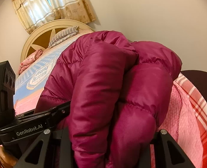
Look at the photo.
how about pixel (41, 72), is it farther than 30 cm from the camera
Yes.
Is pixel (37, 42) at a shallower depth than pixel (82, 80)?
No.
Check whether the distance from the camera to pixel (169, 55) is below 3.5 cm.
No.
